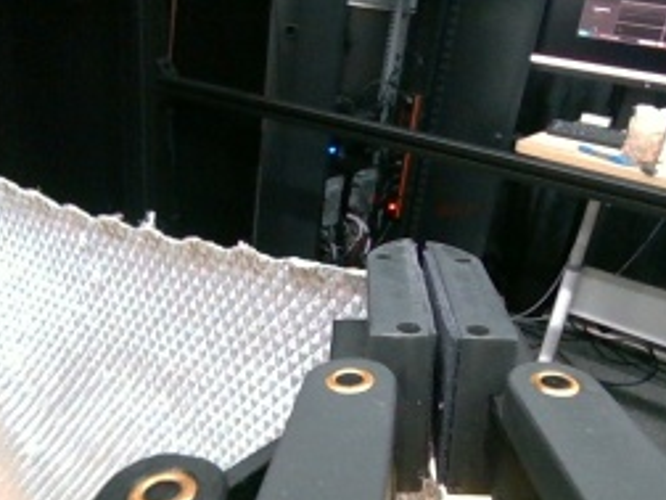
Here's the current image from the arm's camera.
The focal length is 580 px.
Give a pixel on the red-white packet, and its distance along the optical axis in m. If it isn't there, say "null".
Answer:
null
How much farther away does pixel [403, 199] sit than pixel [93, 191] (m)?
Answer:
Approximately 0.59 meters.
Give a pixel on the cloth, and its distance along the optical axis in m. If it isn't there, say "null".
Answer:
[54, 382], 0.18 meters
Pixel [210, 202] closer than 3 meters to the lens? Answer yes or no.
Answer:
Yes.
